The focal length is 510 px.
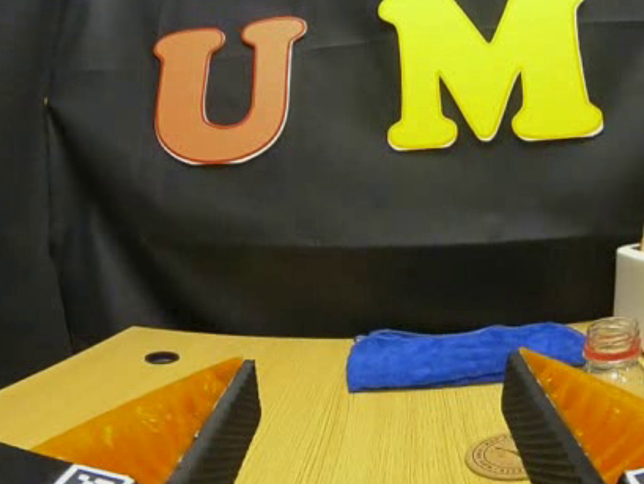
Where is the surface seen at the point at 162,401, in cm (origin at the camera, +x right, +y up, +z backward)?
(-4.3, -5.0, -12.4)

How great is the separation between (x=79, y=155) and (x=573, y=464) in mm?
947

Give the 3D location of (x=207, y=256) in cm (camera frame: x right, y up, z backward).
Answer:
(-18.9, -3.1, -80.8)

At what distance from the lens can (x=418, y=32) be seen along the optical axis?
0.679 metres

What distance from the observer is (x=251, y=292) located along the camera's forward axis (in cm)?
79.7

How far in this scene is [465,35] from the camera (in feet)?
2.152

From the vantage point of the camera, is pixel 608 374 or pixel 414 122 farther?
pixel 414 122

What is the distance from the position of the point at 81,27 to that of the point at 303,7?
478mm

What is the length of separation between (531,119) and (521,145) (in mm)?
47

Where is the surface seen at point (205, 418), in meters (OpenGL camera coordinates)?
(-0.031, -0.052, -0.119)

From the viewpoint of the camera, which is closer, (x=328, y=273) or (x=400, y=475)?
(x=400, y=475)

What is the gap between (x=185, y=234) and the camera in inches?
32.02

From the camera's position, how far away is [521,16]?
619 mm

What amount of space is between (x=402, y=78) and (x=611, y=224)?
0.401 metres

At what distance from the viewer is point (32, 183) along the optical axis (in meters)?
0.818

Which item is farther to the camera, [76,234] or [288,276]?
[76,234]

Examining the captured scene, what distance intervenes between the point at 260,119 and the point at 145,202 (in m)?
0.262

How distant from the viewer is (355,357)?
64.8cm

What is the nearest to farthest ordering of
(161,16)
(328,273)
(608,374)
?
(608,374) → (328,273) → (161,16)

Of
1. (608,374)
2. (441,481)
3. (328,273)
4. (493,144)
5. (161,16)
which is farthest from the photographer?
(161,16)

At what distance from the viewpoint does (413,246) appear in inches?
27.95

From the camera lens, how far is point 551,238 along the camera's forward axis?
654 mm

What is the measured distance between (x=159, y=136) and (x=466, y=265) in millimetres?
561
